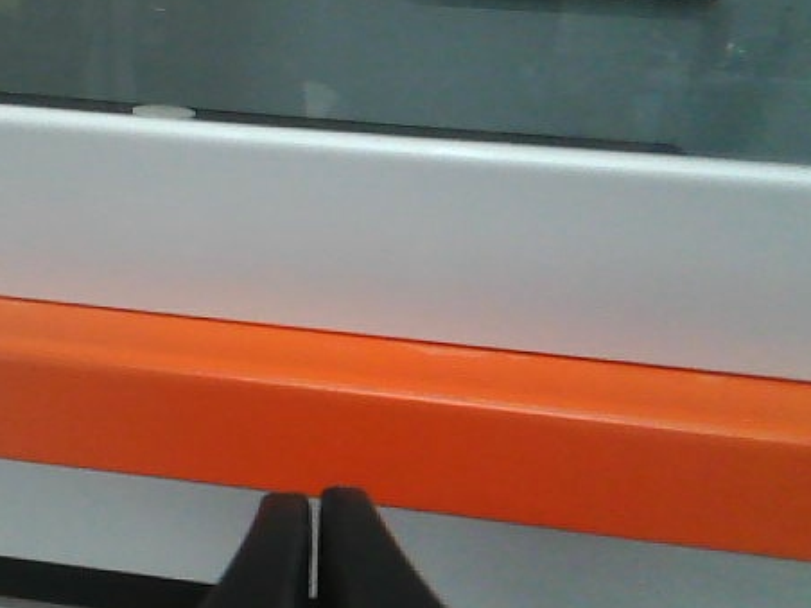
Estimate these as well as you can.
Tell me which way, left or right, the TCP should go for the long orange horizontal bar at (490, 418).
A. right
B. left
A. right
Estimate the left/right move needed to align the gripper with the white rail at (453, 237).
A. left 27 millimeters
B. right 27 millimeters
B. right 27 millimeters
In the direction the gripper is pointing, how far off is the long orange horizontal bar at (490, 418)?
A. 40 millimeters
B. 21 millimeters
A. 40 millimeters
What advance is still needed to bring the fingertips level with the white rail at (453, 237)?
A. 64 millimeters
B. 30 millimeters
A. 64 millimeters
